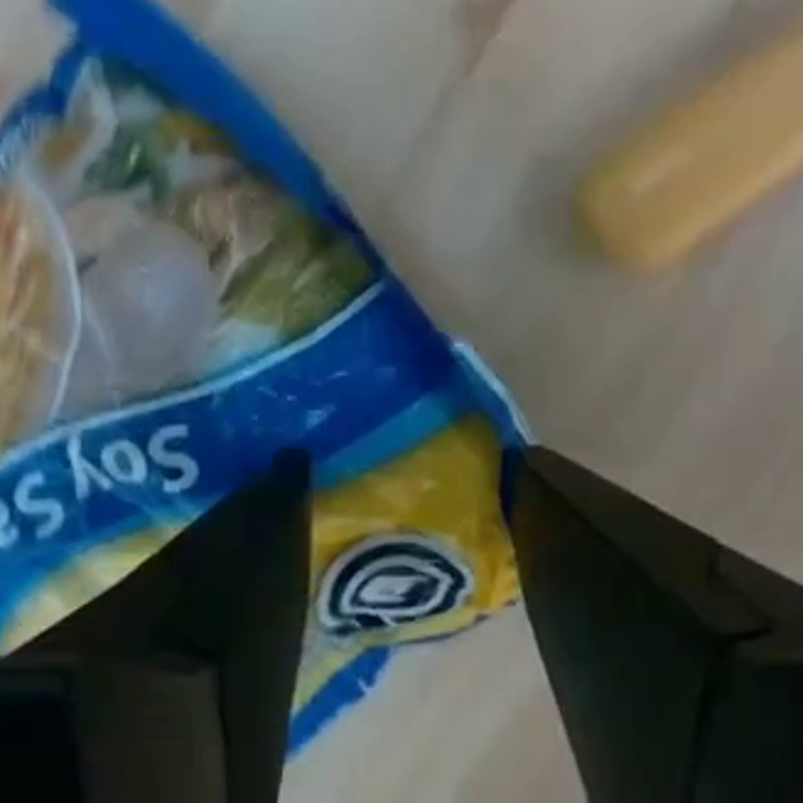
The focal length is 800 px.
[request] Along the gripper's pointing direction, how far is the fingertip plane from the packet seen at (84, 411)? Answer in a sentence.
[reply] Depth-wise, along the approach, the packet seen at (84, 411) lies in front of the fingers by 6 millimetres.
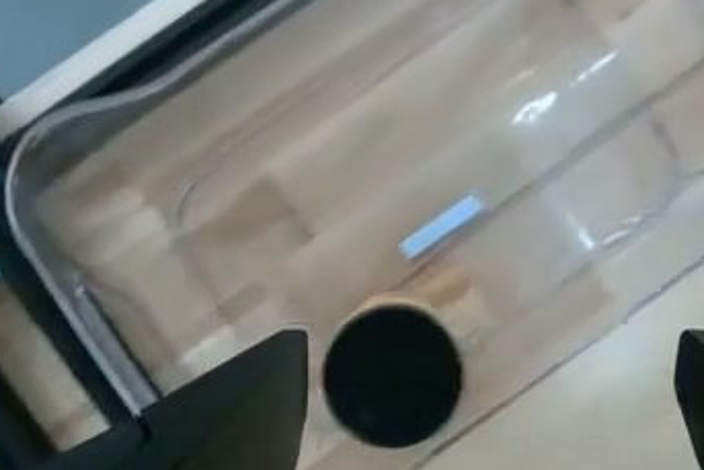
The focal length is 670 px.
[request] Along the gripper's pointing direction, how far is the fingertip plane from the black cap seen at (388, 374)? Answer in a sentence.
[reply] Depth-wise, along the approach, the black cap seen at (388, 374) lies in front of the fingers by 87 millimetres.
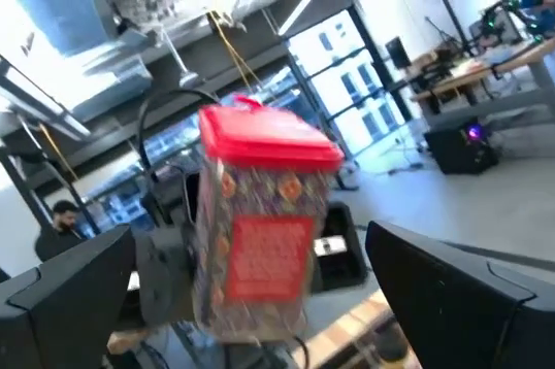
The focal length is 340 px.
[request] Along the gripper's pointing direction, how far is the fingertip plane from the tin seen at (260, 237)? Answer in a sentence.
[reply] Depth-wise, along the approach, the tin seen at (260, 237) lies in front of the fingers by 9 millimetres.
